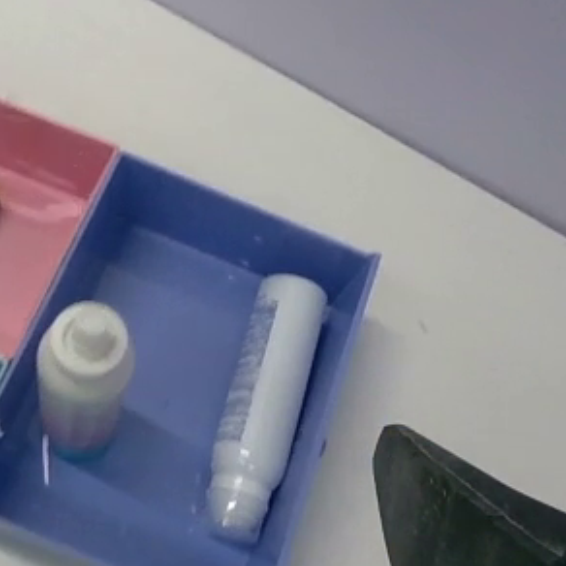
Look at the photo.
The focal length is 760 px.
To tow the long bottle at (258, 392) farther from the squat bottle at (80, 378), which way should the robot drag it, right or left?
right
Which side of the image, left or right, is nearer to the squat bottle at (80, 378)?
left
